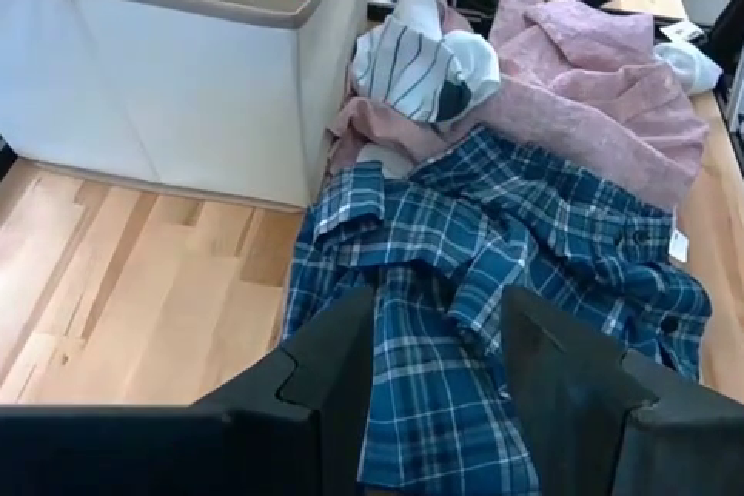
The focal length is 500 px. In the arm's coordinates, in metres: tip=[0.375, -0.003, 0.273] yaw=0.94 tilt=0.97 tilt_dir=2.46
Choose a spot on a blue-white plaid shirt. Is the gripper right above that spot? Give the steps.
Blue-white plaid shirt: at (502, 271)
Where the gripper would land: (390, 480)
Error right in the image ~ 0.077 m
Error up in the image ~ 0.130 m
Image right, in the arm's axes = (cos(yaw), sin(yaw)) = (cos(0.94), sin(0.94)) = (0.590, 0.808)
Image up, in the arm's axes = (-sin(yaw), cos(yaw)) = (-0.808, 0.590)
Move = error right * image right + error up * image up = 0.077 * (0.590, 0.808) + 0.130 * (-0.808, 0.590) = (-0.060, 0.139) m
Goal = tip + move = (0.375, -0.003) + (-0.060, 0.139) = (0.315, 0.136) m
Length of the move = sqrt((-0.060)**2 + 0.139**2) = 0.151 m
Lined up (within 0.02 m)? 0.151 >= 0.02, so no
